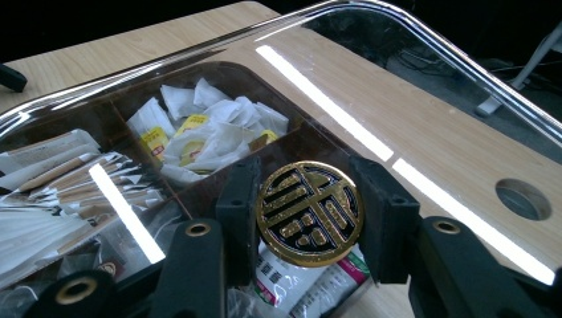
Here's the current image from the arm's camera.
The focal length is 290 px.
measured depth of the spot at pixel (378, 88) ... 40 cm
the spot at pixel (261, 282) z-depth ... 18 cm
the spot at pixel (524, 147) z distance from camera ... 34 cm
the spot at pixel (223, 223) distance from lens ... 7 cm
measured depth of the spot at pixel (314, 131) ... 25 cm
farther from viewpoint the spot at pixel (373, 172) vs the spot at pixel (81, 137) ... the spot at pixel (81, 137)
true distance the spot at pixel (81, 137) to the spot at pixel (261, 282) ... 19 cm
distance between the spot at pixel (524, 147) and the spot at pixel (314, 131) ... 27 cm
